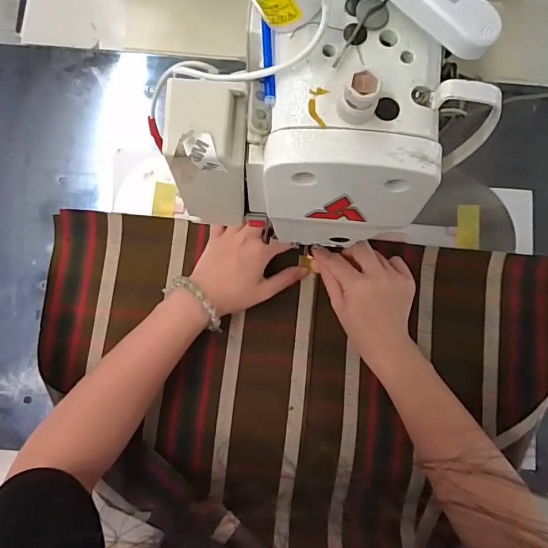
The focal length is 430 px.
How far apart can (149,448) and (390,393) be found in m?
0.24

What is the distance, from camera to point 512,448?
0.44 m

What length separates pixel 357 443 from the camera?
441 millimetres

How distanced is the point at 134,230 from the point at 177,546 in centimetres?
30.6

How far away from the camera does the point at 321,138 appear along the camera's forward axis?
22.2 cm

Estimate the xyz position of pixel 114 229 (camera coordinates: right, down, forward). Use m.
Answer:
(-0.171, -0.047, 0.455)

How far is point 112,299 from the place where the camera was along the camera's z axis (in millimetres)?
453

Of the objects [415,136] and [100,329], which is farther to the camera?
[100,329]

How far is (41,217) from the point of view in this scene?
463 mm

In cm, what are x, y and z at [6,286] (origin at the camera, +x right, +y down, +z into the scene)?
(-28.6, 1.3, 44.9)

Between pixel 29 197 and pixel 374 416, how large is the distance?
0.44 meters

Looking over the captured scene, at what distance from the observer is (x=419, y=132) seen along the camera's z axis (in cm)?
22.5

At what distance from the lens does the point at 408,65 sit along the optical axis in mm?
227

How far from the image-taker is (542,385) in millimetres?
457

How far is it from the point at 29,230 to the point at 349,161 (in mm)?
386

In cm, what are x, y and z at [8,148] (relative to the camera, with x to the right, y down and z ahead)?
(-30.0, -14.2, 47.6)

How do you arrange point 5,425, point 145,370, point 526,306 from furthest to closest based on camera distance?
point 526,306 > point 5,425 > point 145,370

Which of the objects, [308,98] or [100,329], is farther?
[100,329]

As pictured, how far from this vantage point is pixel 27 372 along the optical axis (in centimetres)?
43.8

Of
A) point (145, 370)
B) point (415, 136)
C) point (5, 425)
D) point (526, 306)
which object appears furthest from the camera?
point (526, 306)

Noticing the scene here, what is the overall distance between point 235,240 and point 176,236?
7.1cm

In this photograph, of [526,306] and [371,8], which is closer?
[371,8]

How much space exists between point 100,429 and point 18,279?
20.1cm
